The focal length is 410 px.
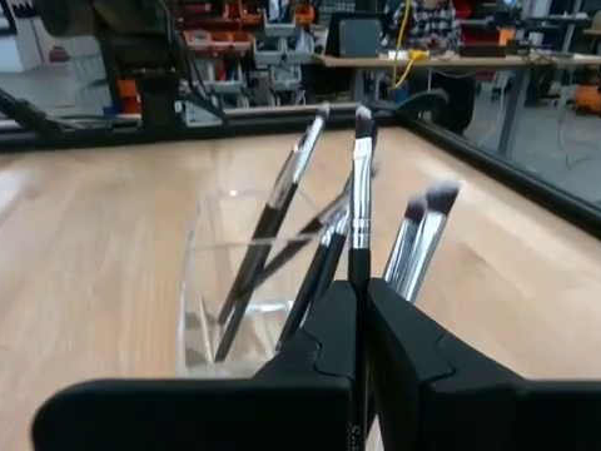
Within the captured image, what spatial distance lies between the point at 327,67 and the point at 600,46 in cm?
432.5

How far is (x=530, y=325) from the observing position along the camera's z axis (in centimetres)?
24.3

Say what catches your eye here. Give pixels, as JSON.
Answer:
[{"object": "small clear tray", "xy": [200, 295]}]

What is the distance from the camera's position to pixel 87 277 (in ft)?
0.96

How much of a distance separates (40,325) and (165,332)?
7.8 cm

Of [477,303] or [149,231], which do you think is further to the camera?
[149,231]

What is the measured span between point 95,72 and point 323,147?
2.27 metres

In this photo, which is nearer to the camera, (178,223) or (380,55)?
(178,223)

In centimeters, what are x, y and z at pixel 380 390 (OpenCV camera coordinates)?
(1.7, 3.4, 8.4)

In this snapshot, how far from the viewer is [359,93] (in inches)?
98.10

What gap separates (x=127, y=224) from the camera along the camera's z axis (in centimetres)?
36.0

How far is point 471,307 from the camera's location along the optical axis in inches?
10.15

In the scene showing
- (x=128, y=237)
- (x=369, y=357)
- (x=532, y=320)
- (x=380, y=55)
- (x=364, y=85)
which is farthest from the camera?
(x=364, y=85)

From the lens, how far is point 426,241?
0.409 feet

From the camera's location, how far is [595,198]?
2.33 metres

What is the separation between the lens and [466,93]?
10.218 ft

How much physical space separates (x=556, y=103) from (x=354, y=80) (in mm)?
2644

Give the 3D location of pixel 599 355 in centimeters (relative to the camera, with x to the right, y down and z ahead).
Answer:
(17.0, 7.4, 22.1)
